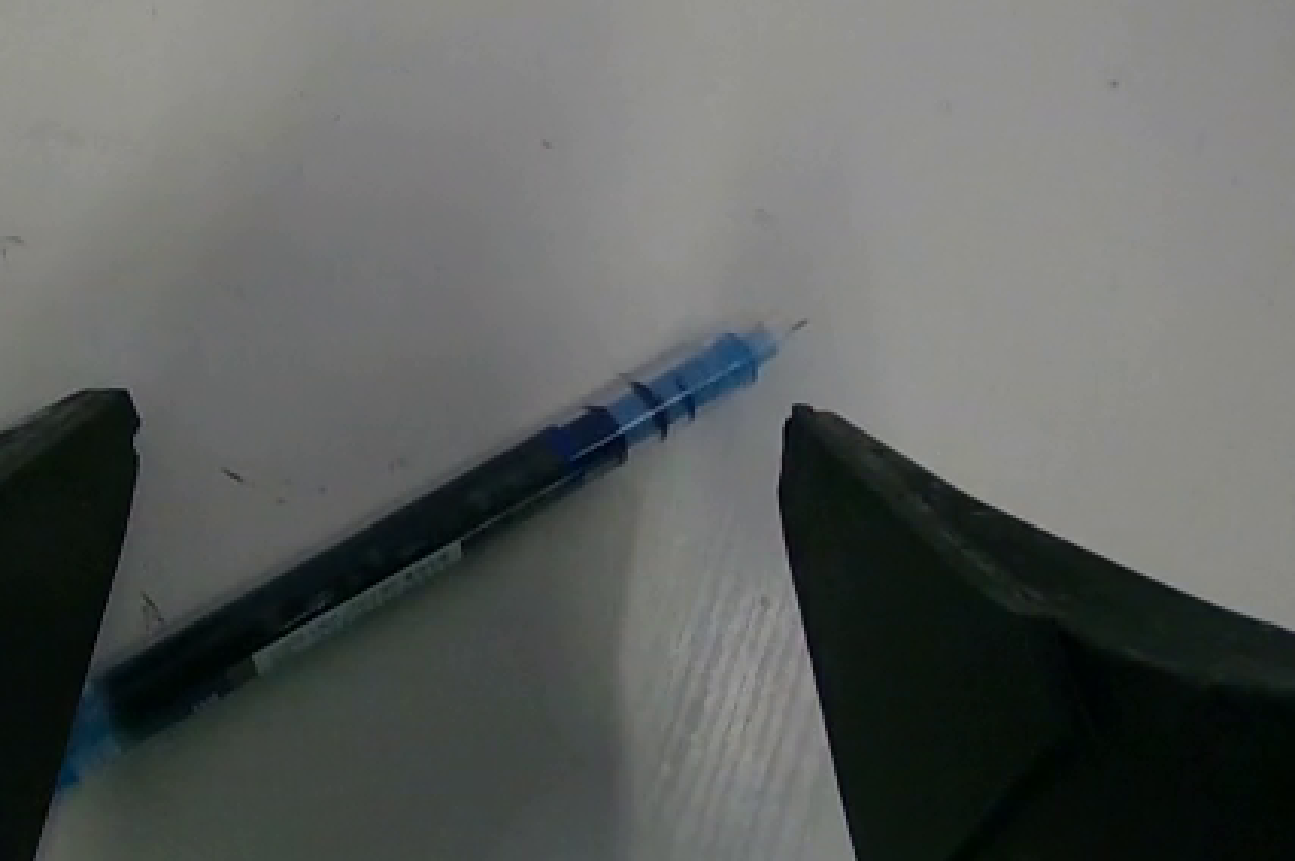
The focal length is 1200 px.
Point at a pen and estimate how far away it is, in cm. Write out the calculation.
Pixel: (250, 635)
Edge pixels: (403, 503), (441, 572)
Size in pixels = sqrt((441 - 403)**2 + (572 - 503)**2) = 79 px
Physical size ~ 1.0 cm
Depth = focal length * physical size / size in pixels = 1200 * 1.0 / 79 = 15.2 cm
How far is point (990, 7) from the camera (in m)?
0.217
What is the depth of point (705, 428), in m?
0.175
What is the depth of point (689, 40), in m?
0.195
